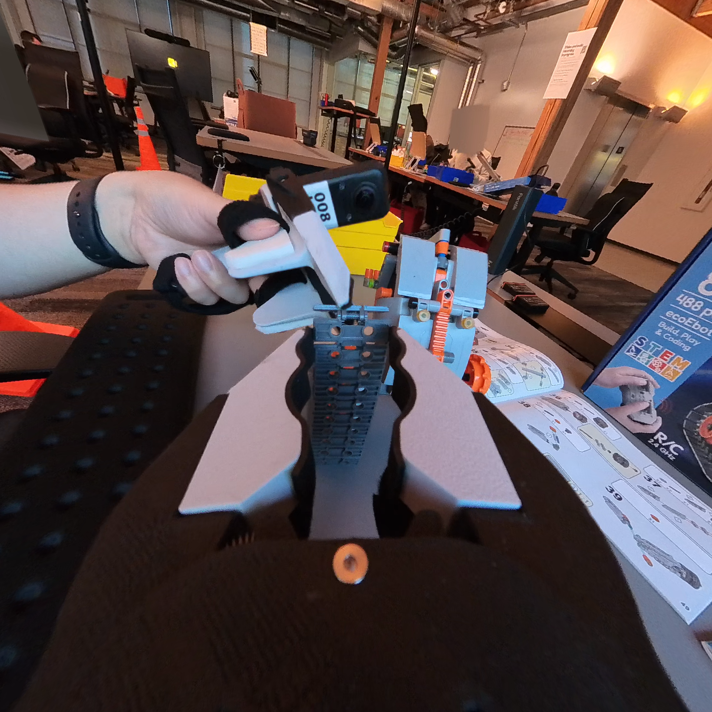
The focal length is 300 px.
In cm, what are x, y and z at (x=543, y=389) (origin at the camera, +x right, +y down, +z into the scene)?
(21.8, 3.9, 34.7)

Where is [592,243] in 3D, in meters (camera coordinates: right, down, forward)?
(2.018, -0.958, 2.550)

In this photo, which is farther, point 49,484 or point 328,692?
point 49,484

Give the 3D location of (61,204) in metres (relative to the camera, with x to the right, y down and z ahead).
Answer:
(-0.213, -0.110, 0.216)

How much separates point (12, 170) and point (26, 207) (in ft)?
13.149

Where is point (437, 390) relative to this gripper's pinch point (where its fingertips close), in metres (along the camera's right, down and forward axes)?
(0.027, 0.024, -0.059)

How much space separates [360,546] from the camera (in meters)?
0.052

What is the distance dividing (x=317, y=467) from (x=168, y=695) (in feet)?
0.626

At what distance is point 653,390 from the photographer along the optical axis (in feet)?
0.985

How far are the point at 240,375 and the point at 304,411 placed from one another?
8.0cm

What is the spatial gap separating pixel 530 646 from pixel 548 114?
3.953 metres

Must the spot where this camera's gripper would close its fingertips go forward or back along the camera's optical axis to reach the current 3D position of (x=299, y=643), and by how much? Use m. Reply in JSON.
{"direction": "back", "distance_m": 0.111}

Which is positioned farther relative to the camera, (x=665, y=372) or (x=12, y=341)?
(x=12, y=341)

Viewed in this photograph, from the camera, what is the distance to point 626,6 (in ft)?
12.750

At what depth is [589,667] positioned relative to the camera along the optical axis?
4.0cm

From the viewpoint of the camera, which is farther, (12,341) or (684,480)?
(12,341)

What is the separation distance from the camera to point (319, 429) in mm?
183

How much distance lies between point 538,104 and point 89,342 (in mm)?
6815

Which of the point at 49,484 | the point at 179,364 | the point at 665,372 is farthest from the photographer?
the point at 665,372

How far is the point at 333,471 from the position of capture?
0.224 m

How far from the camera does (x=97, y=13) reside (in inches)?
195.42

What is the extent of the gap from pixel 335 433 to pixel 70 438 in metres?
0.166

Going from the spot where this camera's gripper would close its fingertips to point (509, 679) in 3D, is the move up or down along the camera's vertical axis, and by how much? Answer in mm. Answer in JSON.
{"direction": "down", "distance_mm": 55}

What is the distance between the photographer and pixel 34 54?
2.239 metres

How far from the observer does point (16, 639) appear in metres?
0.117

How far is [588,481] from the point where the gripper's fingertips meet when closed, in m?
0.255

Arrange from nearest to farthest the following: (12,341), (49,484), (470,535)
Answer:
(470,535) → (49,484) → (12,341)
